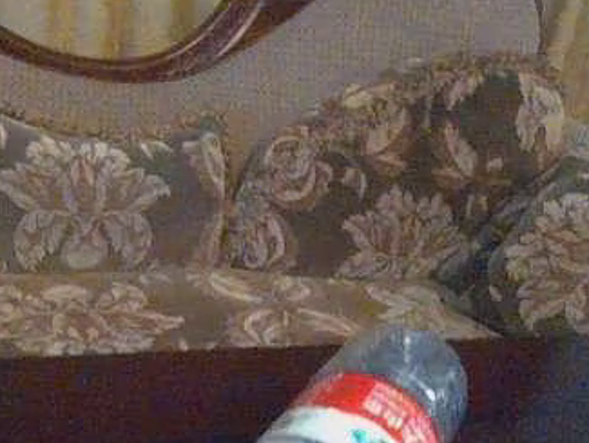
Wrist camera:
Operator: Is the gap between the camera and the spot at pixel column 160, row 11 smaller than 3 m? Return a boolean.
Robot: true
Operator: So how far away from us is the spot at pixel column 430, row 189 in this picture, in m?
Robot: 1.51
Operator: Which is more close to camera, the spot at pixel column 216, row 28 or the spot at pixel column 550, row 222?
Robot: spot at pixel column 550, row 222
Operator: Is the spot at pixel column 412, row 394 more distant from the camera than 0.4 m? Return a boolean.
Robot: false
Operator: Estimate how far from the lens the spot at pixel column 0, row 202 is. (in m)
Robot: 1.16
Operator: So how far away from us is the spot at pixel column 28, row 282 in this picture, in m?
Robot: 1.15
